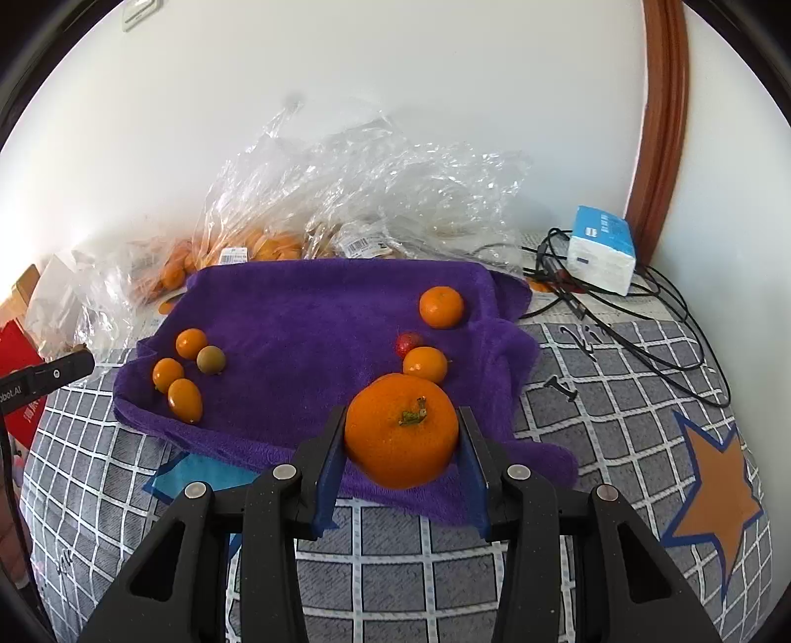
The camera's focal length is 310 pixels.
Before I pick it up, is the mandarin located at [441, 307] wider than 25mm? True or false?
True.

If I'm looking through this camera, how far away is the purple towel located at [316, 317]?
29.0cm.

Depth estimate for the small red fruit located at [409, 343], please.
24.0cm.

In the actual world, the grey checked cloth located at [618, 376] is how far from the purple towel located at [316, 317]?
29.4cm.

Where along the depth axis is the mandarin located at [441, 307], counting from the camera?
25.9cm.

